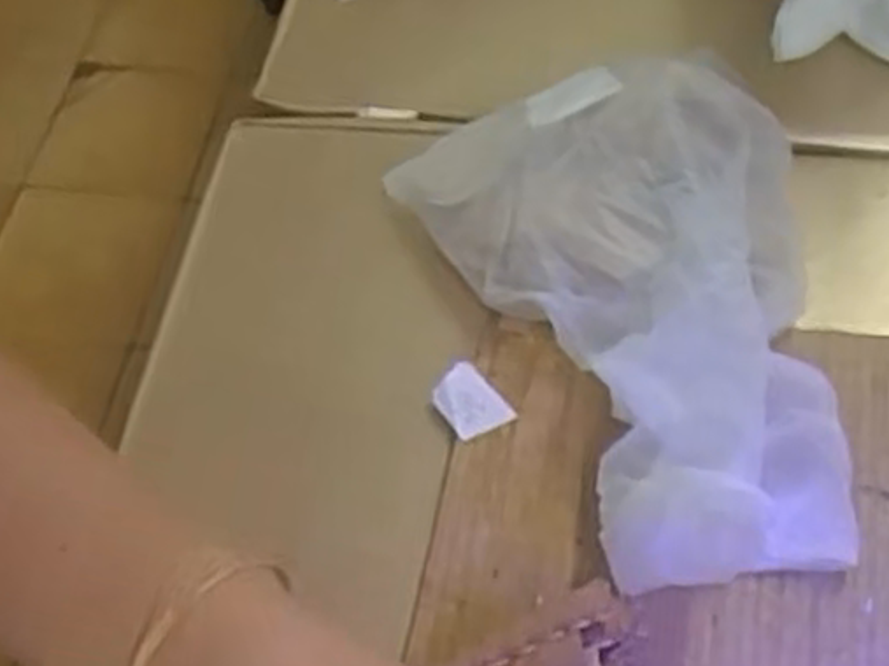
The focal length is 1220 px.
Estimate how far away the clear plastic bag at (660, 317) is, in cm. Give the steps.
Edges: (558, 83), (843, 572)
Real size ~ 21.1 cm
Size in pixels = sqrt((843 - 558)**2 + (572 - 83)**2) = 566 px
Depth = focal length * real size / size in pixels = 1220 * 21.1 / 566 = 45.5 cm
